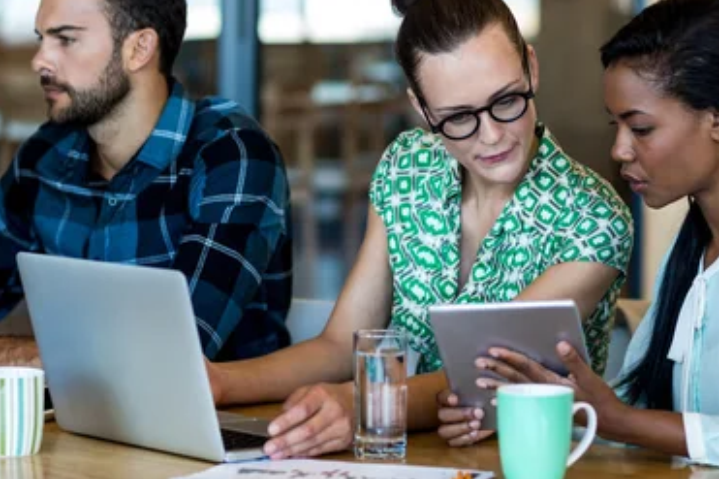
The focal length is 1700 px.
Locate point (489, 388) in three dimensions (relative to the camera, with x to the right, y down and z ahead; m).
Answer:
(0.13, 0.15, 1.74)

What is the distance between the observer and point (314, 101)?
5136 millimetres

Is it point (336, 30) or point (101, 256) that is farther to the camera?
point (336, 30)

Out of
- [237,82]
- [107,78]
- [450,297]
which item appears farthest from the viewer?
[237,82]

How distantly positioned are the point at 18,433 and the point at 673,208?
306cm

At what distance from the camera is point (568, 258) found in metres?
2.05

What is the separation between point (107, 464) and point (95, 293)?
173mm

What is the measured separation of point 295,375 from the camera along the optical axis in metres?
2.10

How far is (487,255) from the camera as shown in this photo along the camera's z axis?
215cm

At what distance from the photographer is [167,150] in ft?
8.33

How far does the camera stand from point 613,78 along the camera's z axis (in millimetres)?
1974

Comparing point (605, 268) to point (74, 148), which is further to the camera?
point (74, 148)

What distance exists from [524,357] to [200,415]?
32cm

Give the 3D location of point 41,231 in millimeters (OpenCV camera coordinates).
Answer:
(-500, -12, 2660)

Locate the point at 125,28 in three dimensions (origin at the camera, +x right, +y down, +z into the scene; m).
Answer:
(-0.37, -0.33, 2.66)

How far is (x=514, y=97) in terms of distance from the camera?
2002mm

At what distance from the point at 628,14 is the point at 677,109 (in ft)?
9.91

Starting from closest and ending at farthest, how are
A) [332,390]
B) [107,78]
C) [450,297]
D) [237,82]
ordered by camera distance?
1. [332,390]
2. [450,297]
3. [107,78]
4. [237,82]

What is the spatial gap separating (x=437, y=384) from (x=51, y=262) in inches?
18.2

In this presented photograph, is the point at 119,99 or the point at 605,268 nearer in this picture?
the point at 605,268

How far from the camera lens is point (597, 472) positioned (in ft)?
5.42

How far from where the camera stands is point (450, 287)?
2.20 meters

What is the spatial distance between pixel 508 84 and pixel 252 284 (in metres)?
0.57
